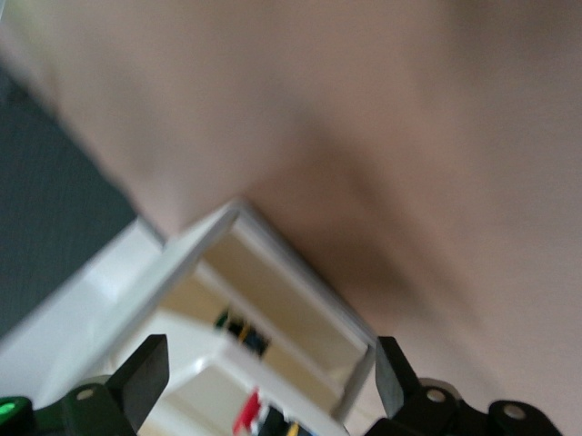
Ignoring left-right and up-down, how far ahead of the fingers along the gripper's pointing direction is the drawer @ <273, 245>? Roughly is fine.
~26 centimetres
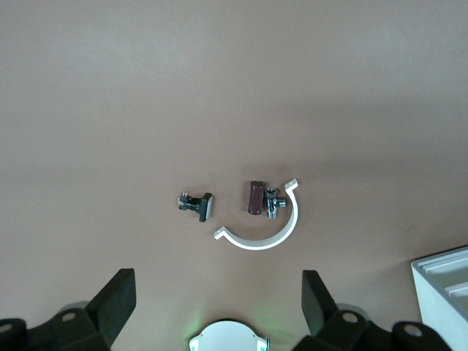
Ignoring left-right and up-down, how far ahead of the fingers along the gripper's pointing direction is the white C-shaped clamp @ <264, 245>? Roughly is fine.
~41 centimetres
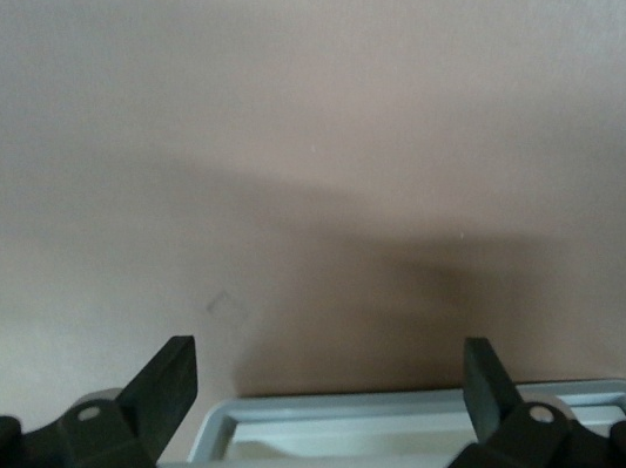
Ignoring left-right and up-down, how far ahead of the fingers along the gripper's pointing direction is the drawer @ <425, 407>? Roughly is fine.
~12 centimetres
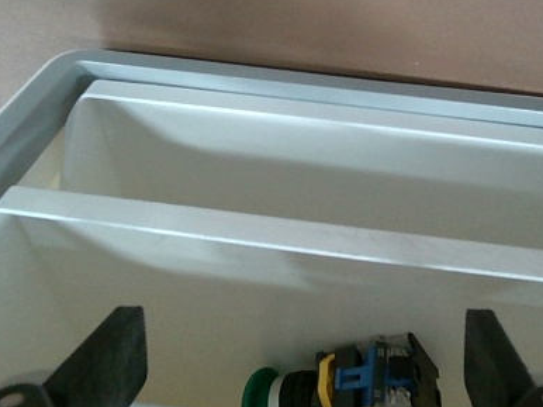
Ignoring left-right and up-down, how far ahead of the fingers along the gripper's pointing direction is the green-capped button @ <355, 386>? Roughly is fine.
~4 centimetres
